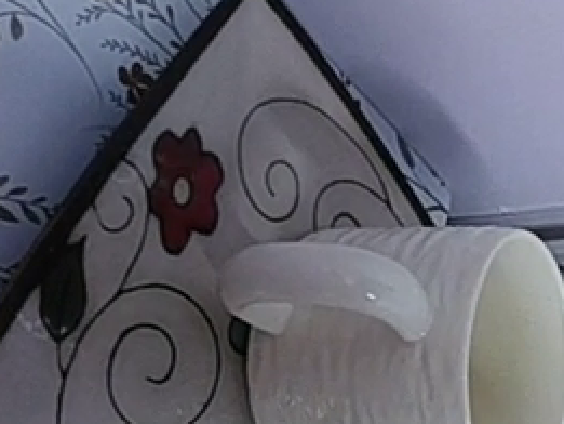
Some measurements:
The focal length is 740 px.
Camera distance of the point at x=31, y=202? Answer in centimeters. Return JSON.

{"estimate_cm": 21}

Camera distance of the point at x=74, y=195? Answer in centimeters. Return JSON.

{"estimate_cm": 20}

Camera distance of the point at x=31, y=282? Answer in centimeters. Return JSON.

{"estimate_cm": 18}

Camera distance of the point at x=457, y=358? Answer in centimeters. Return JSON.

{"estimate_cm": 20}

Camera distance of the point at x=48, y=383? Answer in centimeters. Return JSON.

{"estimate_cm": 19}

Camera distance of the point at x=217, y=14? Answer in centimeters. Return JSON.

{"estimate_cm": 25}

